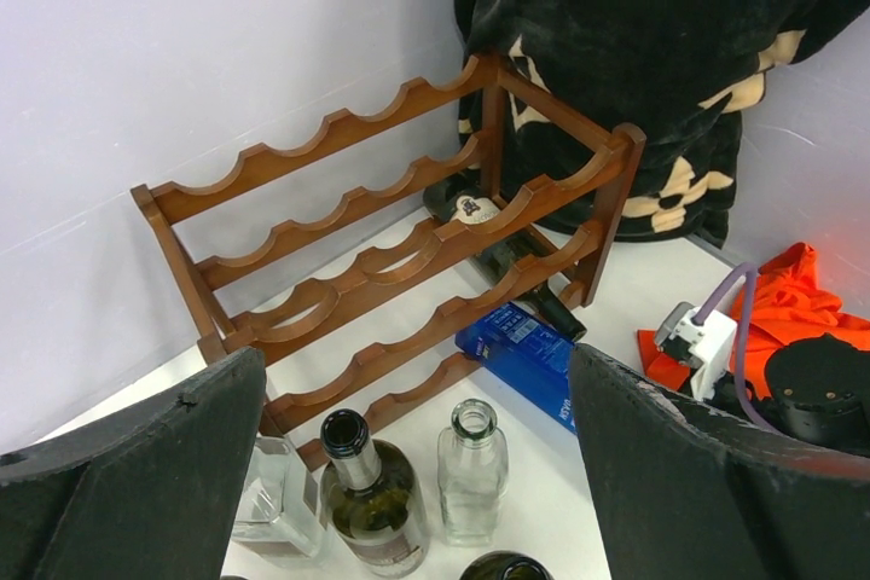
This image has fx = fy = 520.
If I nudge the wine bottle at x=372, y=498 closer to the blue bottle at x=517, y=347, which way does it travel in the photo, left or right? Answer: right
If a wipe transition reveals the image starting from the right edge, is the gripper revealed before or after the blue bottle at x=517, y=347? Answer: after
